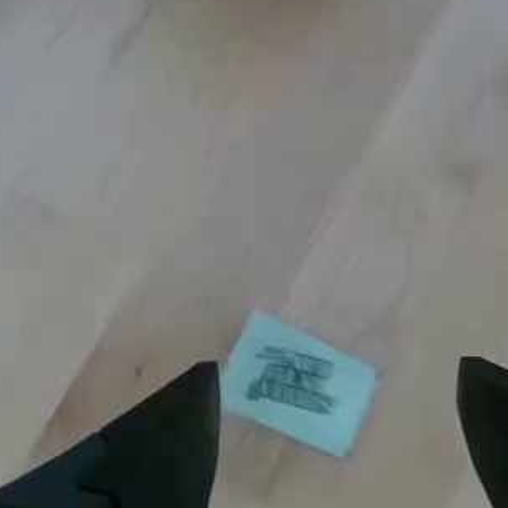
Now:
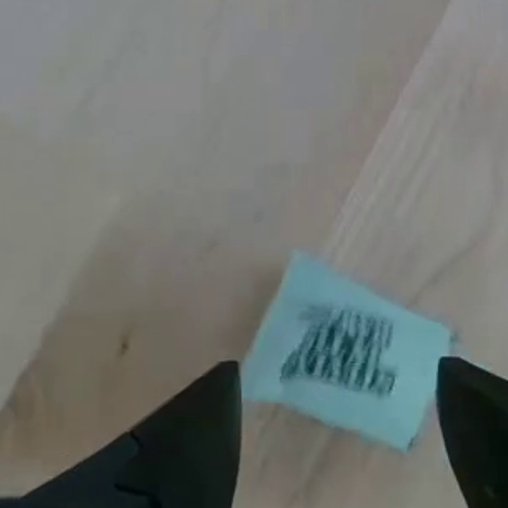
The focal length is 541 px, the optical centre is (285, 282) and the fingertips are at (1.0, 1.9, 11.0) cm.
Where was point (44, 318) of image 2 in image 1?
[83, 353]
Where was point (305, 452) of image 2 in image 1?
[267, 456]
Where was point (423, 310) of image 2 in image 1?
[355, 354]
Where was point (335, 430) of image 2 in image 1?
[290, 440]
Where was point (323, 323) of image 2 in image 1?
[279, 362]
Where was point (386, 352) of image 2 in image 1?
[328, 383]
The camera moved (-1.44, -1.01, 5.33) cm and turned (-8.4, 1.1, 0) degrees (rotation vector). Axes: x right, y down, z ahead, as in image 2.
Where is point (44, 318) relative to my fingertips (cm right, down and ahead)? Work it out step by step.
Same point in image 1: (83, 353)
Lens distortion: small
Without the rotation = (83, 353) rotated by (8.4, -1.1, 0) degrees = (73, 274)
Disparity in y = 274 - 318 = -44 px
Pixels from centre = 274 - 282 = -8 px
Depth = (focal length × move down - pixels from centre × move ahead) / disparity = (541 × (-1.01) - (-8) × 5.33) / (-44) = (-546.41 - (-42.64)) / (-44) = -503.77 / (-44) = 11.4 cm
Right of the camera = (x - centre x) × depth / focal length = (44 - 285) × 11.4 / 541 = -5.1 cm
Down from the camera = (y - centre y) × depth / focal length = (318 - 282) × 11.4 / 541 = 0.8 cm
From the fingertips = (right, down, depth) - fingertips = (-5.1, 0.8, 11.4) - (1.0, 1.9, 11.0) = (-6.1, -1.1, 0.4) cm
Would the fingertips close on that exact spot? no
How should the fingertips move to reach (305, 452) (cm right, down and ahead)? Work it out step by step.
Same point in image 1: (267, 456)
Lens distortion: small
Without the rotation = (267, 456) rotated by (8.4, -1.1, 0) degrees = (257, 372)
Disparity in y = 372 - 452 = -80 px
Pixels from centre = 372 - 282 = 90 px
Depth = (focal length × move down - pixels from centre × move ahead) / disparity = (541 × (-1.01) - 90 × 5.33) / (-80) = (-546.41 - 479.7) / (-80) = -1026.11 / (-80) = 12.8 cm
Right of the camera = (x - centre x) × depth / focal length = (305 - 285) × 12.8 / 541 = 0.5 cm
Down from the camera = (y - centre y) × depth / focal length = (452 - 282) × 12.8 / 541 = 4.0 cm
From the fingertips = (right, down, depth) - fingertips = (0.5, 4.0, 12.8) - (1.0, 1.9, 11.0) = (-0.5, 2.1, 1.8) cm
Would the fingertips close on that exact spot? no
